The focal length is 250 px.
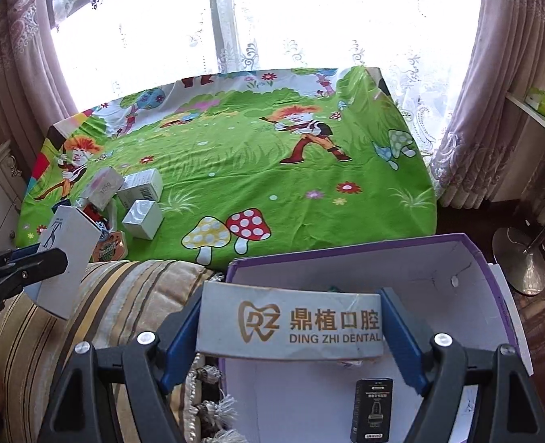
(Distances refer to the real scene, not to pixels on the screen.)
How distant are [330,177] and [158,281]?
27.2 centimetres

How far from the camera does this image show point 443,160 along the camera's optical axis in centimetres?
84.4

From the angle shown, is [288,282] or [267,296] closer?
[267,296]

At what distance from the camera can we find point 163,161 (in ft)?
1.472

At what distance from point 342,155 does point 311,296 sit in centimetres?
34.4

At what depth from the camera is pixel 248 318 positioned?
88mm

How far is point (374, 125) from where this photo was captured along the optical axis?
1.344ft

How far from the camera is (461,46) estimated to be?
0.531 m

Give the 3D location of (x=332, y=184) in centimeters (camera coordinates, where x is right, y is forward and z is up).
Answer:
(8.6, 34.8, 5.3)

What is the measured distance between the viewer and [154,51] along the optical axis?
0.636m

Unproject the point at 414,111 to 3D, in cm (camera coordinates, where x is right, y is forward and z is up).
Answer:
(57.8, 83.1, 45.9)

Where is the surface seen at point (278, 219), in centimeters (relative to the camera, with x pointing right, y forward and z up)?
(0.8, 31.4, 0.3)

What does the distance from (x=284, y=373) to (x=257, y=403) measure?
0.055 m

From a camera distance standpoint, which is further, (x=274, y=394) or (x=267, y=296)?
(x=274, y=394)

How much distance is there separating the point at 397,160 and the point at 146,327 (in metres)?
0.397

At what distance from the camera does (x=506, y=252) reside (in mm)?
802

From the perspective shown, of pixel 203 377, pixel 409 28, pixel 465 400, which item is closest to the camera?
pixel 203 377

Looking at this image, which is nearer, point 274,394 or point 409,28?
point 274,394

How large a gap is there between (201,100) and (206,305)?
2.318 ft

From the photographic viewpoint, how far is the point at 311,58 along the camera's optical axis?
662mm

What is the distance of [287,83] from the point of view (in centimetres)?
63.3

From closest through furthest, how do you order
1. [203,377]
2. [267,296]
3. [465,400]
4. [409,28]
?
[267,296] → [203,377] → [465,400] → [409,28]

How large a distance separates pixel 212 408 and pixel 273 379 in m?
0.144
